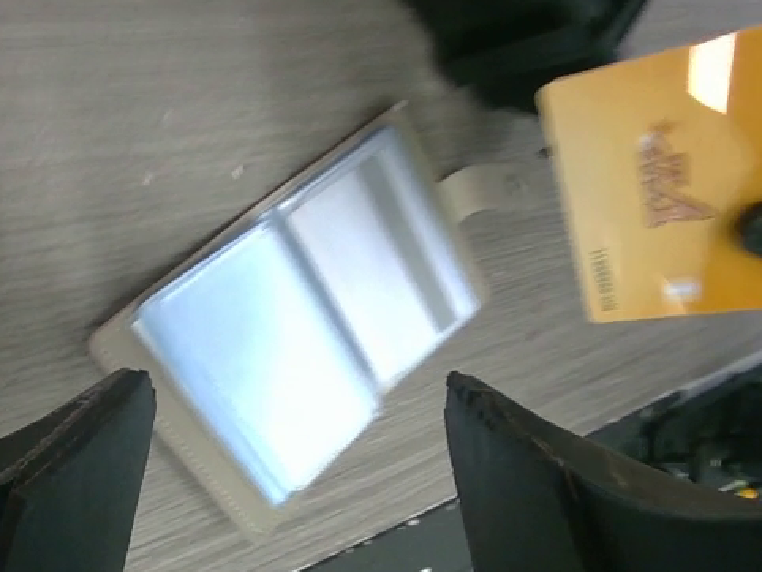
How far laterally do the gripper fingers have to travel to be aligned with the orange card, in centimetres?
right by 10.1 cm
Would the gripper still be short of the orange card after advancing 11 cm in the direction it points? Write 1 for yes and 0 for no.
0
